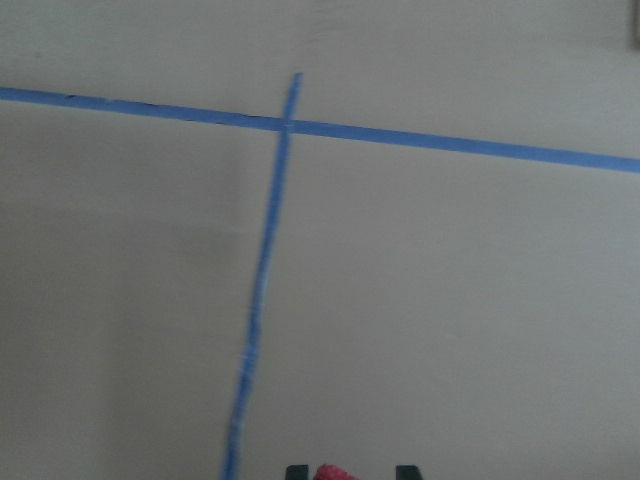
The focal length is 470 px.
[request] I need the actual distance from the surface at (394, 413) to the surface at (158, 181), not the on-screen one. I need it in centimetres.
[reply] ~23.4 cm
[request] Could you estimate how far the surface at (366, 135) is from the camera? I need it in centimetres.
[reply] ~33.3 cm
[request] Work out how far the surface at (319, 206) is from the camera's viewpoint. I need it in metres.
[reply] ~0.331 m
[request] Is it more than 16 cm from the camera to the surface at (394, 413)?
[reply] Yes
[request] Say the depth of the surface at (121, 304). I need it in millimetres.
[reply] ~330 mm
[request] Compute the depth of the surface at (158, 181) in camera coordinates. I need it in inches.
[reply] ~13.2 in
